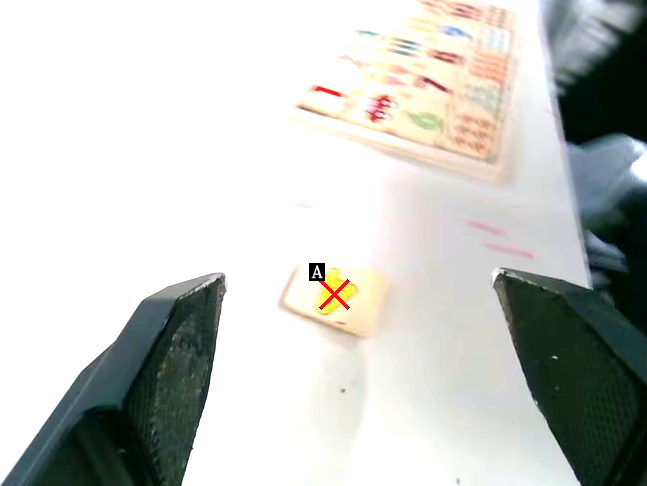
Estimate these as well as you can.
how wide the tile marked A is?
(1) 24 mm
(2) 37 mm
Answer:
2
